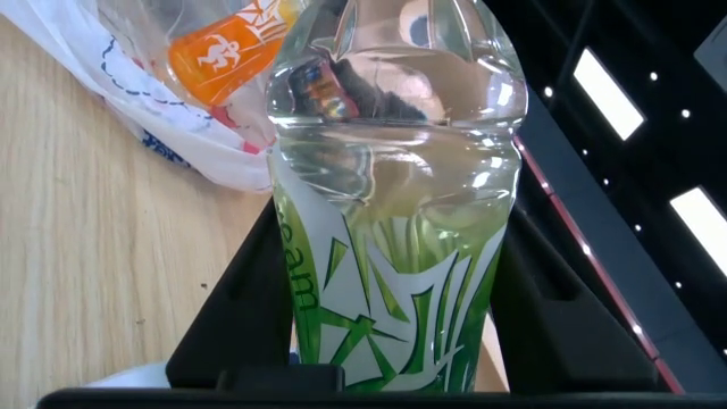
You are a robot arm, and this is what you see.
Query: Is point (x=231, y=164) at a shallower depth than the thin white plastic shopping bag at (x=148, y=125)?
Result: Nope.
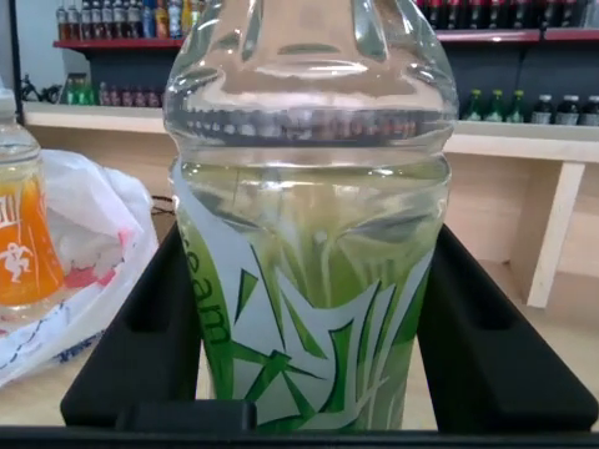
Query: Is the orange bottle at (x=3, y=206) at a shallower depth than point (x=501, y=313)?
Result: Nope.
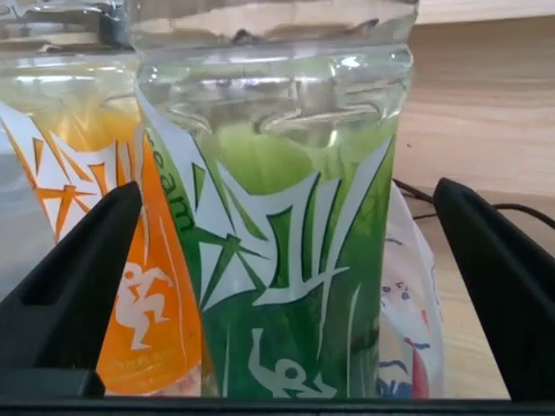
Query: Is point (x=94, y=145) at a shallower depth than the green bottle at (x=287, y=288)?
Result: Nope.
